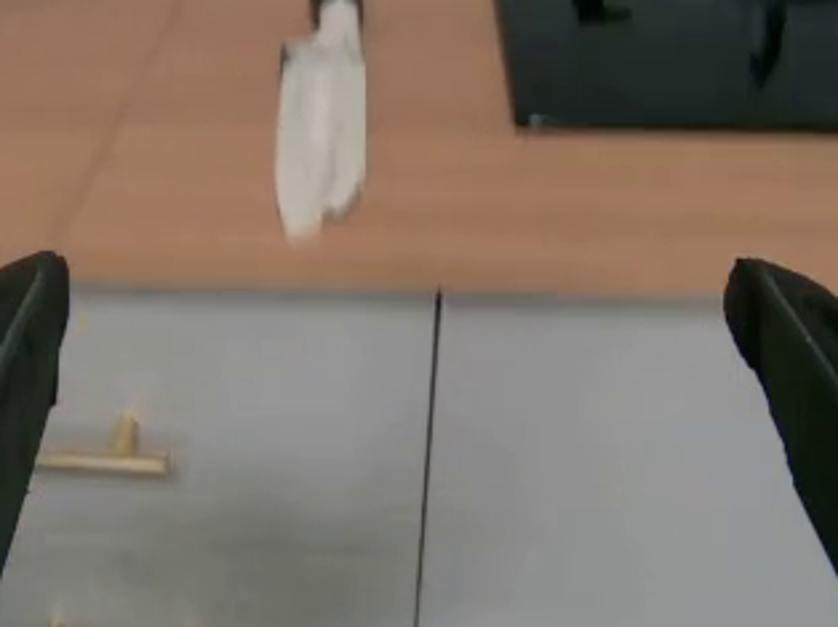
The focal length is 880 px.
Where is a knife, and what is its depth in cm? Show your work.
Pixel: (324, 105)
Opposite edges: (278, 94), (366, 94)
Span in the image = 366 − 278 = 88 px
True span ≈ 4.0 cm
Depth = focal length × true span / span in the image = 880 × 4.0 / 88 = 40.0 cm
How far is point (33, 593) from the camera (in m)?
0.540
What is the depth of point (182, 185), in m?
0.347
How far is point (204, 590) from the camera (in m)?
0.522
